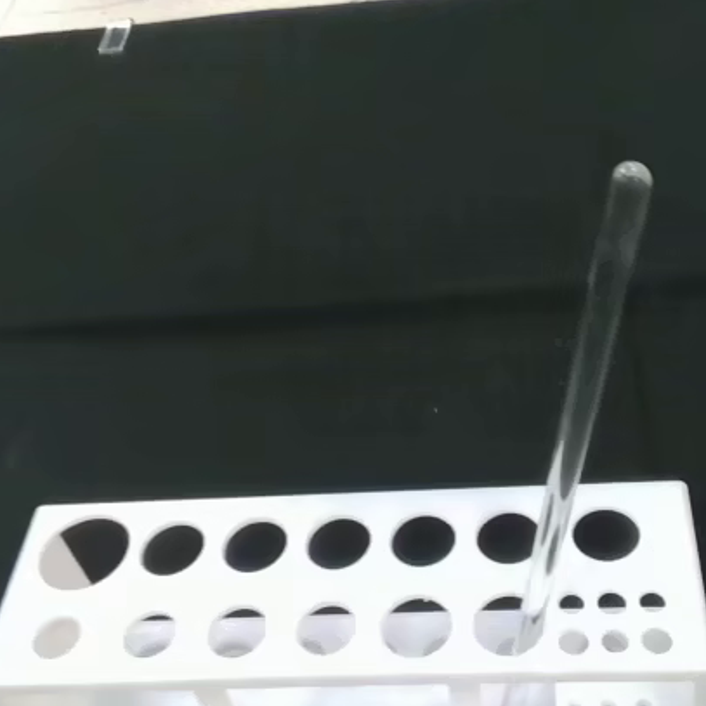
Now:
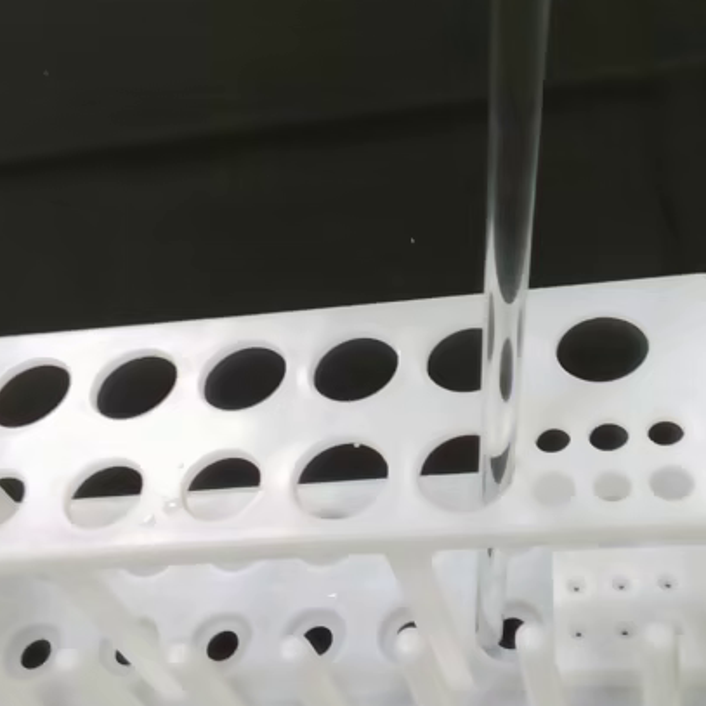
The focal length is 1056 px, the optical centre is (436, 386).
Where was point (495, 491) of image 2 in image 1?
[531, 641]
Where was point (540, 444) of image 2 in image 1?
[562, 606]
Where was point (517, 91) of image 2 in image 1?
[580, 410]
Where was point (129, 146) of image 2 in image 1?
[193, 311]
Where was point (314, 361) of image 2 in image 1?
[392, 533]
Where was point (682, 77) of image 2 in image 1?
[652, 282]
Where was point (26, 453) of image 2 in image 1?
[174, 596]
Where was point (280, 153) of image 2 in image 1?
[323, 325]
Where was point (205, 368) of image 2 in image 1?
[308, 534]
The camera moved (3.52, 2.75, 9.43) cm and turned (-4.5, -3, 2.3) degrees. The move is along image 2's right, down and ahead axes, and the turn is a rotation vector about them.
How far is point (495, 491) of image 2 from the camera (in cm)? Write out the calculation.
In image 1: (531, 641)
Lens distortion: small
Corrected for the turn = (531, 641) rotated by (4.5, 3, -2.3) degrees = (594, 551)
Shift in x = 594 - 495 = 99 px
Pixels from centre = 594 - 436 = 158 px
Depth = (focal length · move right - pixels from centre · move ahead) / shift = (1056 · 3.52 - 158 · 9.43) / 99 = (3717.12 - 1489.94) / 99 = 2227.18 / 99 = 22.5 cm
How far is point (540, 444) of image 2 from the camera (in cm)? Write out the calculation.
In image 1: (562, 606)
Lens distortion: small
Corrected for the turn = (562, 606) rotated by (4.5, 3, -2.3) degrees = (624, 516)
Shift in x = 624 - 540 = 84 px
Pixels from centre = 624 - 436 = 188 px
Depth = (focal length · move right - pixels from centre · move ahead) / shift = (1056 · 3.52 - 188 · 9.43) / 84 = (3717.12 - 1772.84) / 84 = 1944.28 / 84 = 23.1 cm
